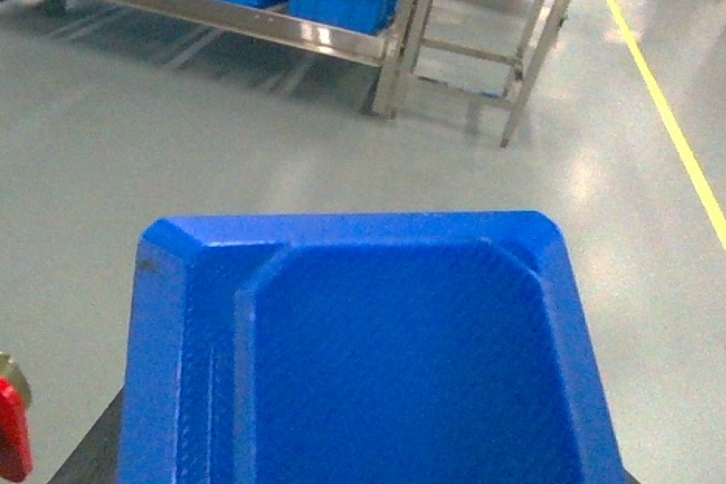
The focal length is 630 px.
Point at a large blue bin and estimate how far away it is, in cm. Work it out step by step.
Location: (365, 401)
Edge pixels: (126, 401), (604, 401)
Size in pixels = 604 - 126 = 478 px
Actual size ≈ 4.8 cm
Depth = focal length · actual size / size in pixels = 630 · 4.8 / 478 = 6.3 cm
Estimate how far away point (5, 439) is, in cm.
38.3
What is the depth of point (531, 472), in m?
0.062
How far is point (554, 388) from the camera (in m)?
0.064
